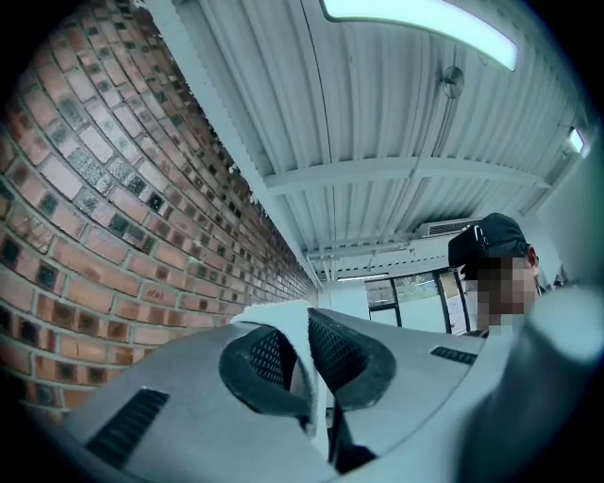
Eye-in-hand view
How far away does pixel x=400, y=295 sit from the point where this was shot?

3.526 m

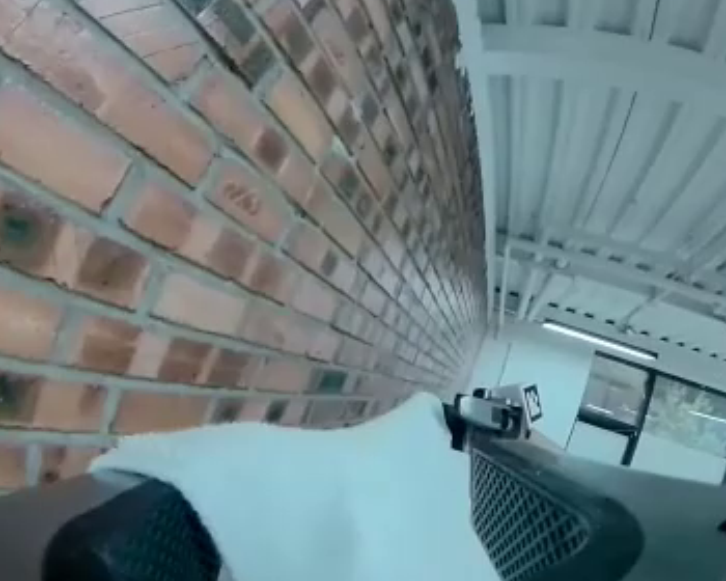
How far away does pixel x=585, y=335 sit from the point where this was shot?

2.781 m

